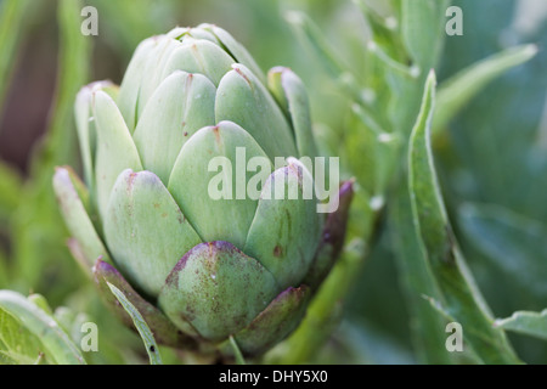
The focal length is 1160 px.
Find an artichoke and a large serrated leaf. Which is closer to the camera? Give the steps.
Artichoke: at (175, 204), depth ≈ 33.1 cm
Large serrated leaf: at (447, 247), depth ≈ 37.0 cm
Depths: 33.1 < 37.0
Answer: artichoke
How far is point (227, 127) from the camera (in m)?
0.330
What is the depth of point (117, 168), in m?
0.344
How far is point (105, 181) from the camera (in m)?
0.349
